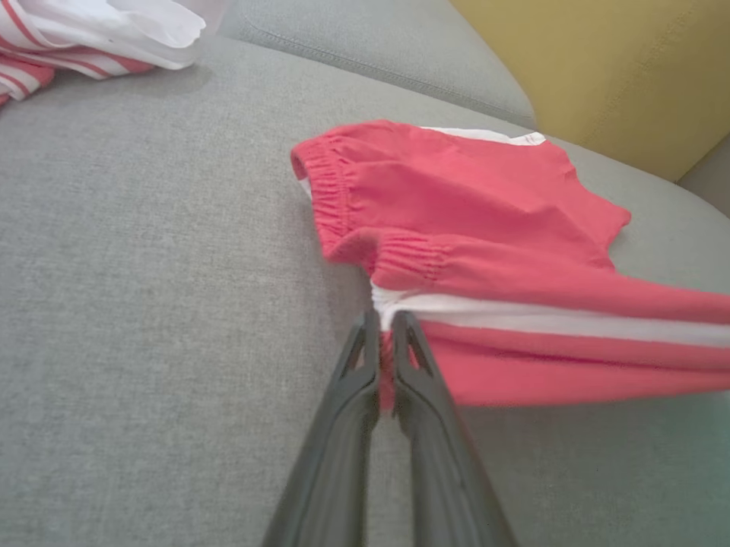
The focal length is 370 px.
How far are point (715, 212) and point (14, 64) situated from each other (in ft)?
2.727

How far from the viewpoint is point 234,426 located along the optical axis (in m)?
0.151

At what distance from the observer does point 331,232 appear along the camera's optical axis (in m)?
0.185

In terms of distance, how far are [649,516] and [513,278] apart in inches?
7.19

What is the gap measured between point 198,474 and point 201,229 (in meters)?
0.118

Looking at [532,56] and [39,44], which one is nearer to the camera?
[39,44]

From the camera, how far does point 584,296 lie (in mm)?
130

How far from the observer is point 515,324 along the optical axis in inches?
4.92

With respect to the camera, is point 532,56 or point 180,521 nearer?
point 180,521

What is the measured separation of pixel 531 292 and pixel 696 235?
447mm

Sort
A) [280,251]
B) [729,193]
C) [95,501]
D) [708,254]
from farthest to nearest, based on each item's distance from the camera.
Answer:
[729,193], [708,254], [280,251], [95,501]

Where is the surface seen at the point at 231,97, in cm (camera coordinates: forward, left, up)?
(28.6, 9.9, 13.2)

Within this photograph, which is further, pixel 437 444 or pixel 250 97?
pixel 250 97

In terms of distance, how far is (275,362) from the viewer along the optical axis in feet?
0.556

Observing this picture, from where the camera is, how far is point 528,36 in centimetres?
80.5

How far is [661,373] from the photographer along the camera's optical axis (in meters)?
0.133

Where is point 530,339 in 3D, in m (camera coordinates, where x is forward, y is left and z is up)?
(0.124, -0.057, -0.023)

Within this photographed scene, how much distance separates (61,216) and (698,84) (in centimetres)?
83.7

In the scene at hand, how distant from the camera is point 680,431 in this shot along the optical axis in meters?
0.222

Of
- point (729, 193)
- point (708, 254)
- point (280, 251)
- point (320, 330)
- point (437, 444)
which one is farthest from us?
point (729, 193)

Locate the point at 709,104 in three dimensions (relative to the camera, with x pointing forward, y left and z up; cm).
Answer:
(59.0, -58.7, 29.1)

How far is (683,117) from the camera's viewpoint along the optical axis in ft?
1.992

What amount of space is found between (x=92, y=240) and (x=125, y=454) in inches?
3.96
